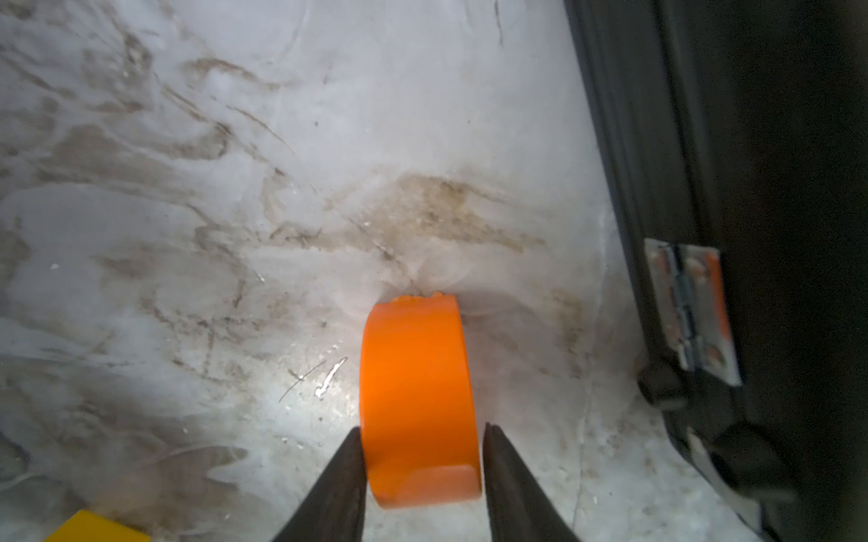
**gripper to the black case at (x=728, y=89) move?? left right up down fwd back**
Right: 5.2 cm, up: 9.0 cm, back: 0.2 cm.

